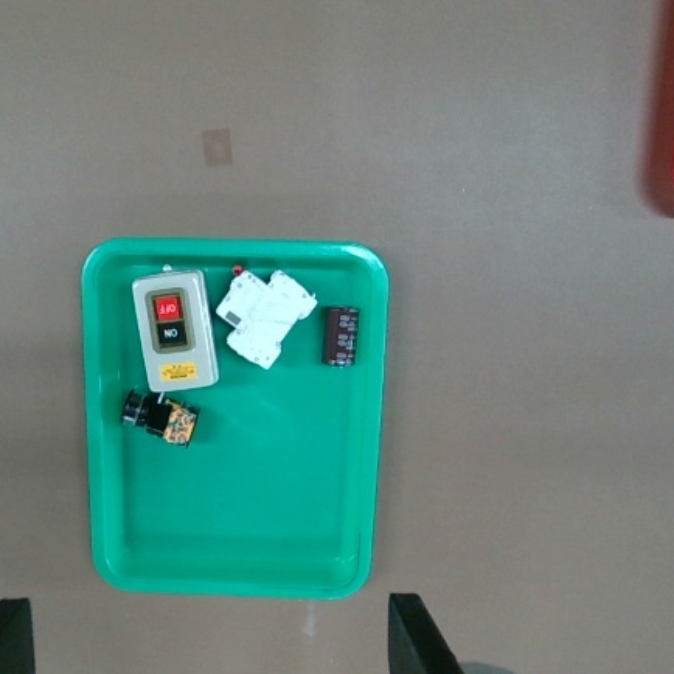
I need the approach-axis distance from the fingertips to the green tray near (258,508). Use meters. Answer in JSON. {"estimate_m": 0.414}
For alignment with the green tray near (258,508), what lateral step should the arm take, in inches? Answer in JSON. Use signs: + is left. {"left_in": -0.6}
